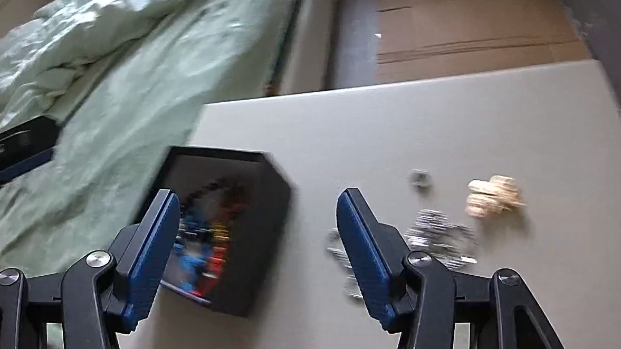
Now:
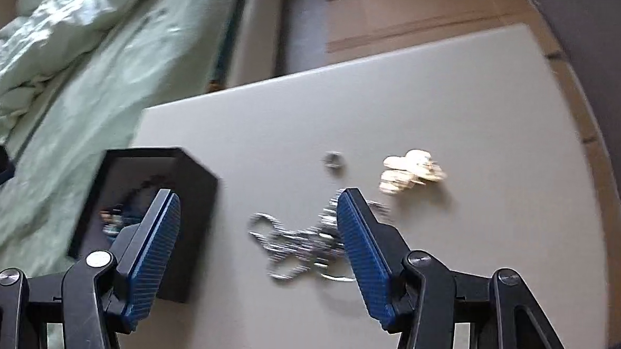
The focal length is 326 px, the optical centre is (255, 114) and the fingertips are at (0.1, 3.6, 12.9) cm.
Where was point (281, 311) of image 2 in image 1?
[357, 329]
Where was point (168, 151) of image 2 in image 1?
[248, 154]
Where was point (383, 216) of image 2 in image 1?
[468, 239]
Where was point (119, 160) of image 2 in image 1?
[183, 157]
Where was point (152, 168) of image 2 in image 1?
[220, 169]
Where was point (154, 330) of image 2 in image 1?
[207, 341]
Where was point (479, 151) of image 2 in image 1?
[555, 181]
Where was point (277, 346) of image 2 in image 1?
out of view
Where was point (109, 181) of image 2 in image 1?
[169, 179]
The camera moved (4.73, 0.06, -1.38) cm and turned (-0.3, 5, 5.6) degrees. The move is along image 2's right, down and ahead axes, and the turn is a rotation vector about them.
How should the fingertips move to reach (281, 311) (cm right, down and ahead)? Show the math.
In image 1: (357, 329)
Lens distortion: too large to triangulate
Depth by eye ≈ 19.1 cm
Right of the camera ≈ 1.8 cm
Down from the camera ≈ 13.4 cm
Offset = (right, down, depth) - fingertips = (1.8, 13.4, 19.1) - (0.1, 3.6, 12.9) = (1.7, 9.8, 6.2) cm
Between the fingers? no
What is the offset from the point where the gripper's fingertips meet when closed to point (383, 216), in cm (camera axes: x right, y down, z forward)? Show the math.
In image 1: (468, 239)
Lens distortion: too large to triangulate
Depth by eye ≈ 19.8 cm
Right of the camera ≈ 8.5 cm
Down from the camera ≈ 6.9 cm
Offset = (right, down, depth) - fingertips = (8.5, 6.9, 19.8) - (0.1, 3.6, 12.9) = (8.4, 3.3, 6.9) cm
Between the fingers? no
